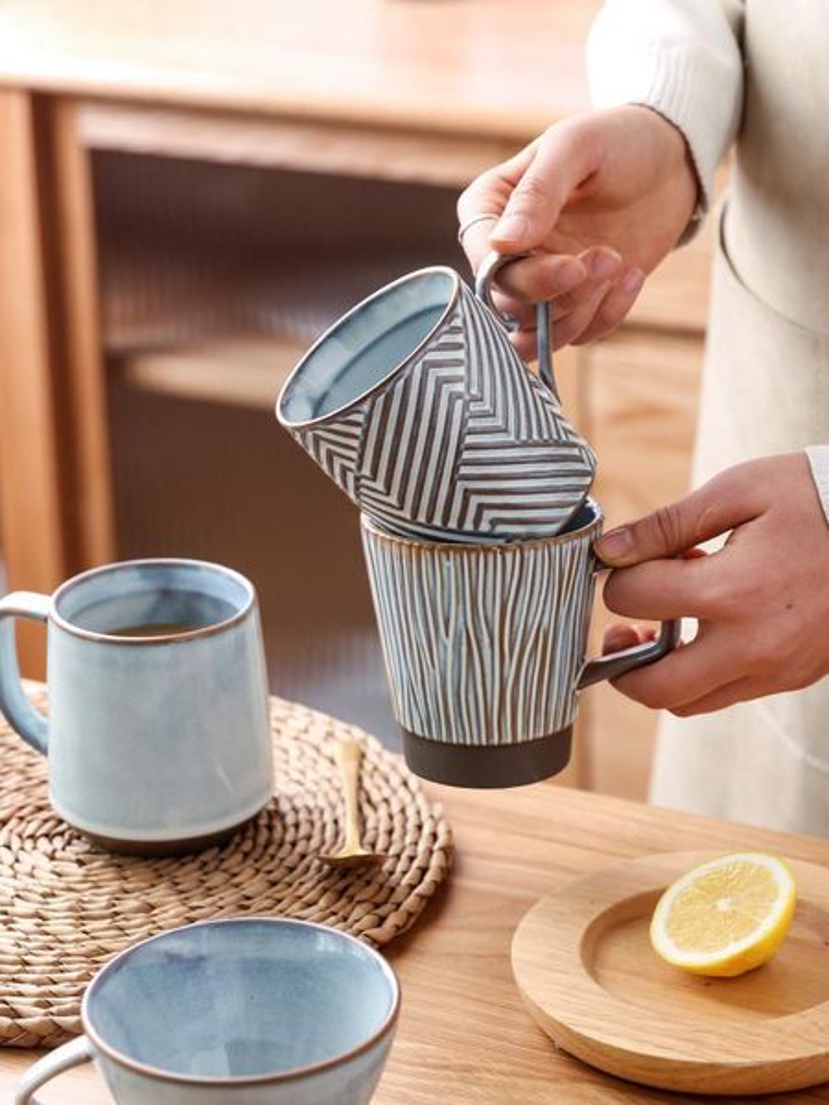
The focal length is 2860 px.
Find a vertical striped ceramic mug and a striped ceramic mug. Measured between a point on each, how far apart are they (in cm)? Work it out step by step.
Vertical striped ceramic mug: at (492, 651), depth ~ 108.3 cm
Striped ceramic mug: at (439, 417), depth ~ 104.5 cm
Gap in the image plane ~ 8.9 cm
Depth gap = 108.3 - 104.5 = 3.8 cm
Straight-line distance = sqrt(gap in the image plane**2 + depth gap**2) = sqrt(8.9**2 + 3.8**2) = 9.7 cm
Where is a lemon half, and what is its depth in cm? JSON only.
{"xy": [724, 914], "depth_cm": 112.1}
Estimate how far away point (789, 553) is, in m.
1.135
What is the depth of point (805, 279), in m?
1.420
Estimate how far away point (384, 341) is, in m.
1.119
